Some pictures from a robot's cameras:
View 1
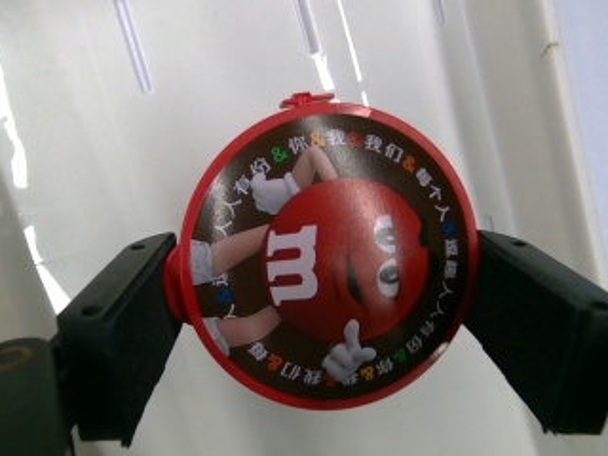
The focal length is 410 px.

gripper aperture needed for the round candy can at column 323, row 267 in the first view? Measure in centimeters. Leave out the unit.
5.7

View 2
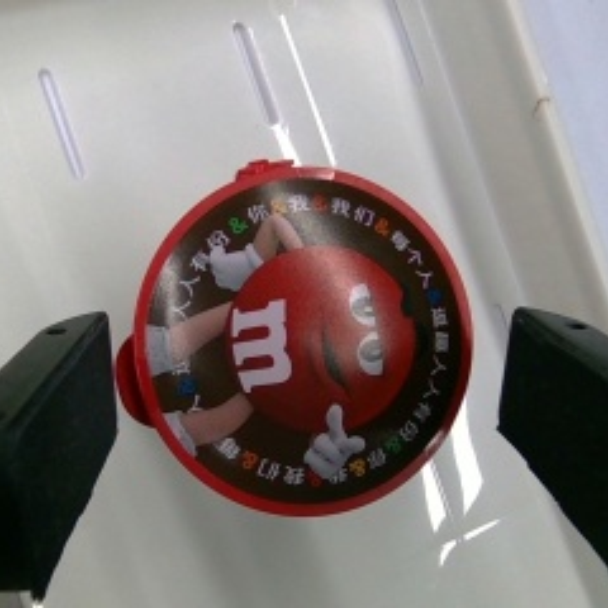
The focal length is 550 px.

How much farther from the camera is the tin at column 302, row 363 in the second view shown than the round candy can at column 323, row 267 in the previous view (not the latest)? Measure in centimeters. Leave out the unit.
2.2

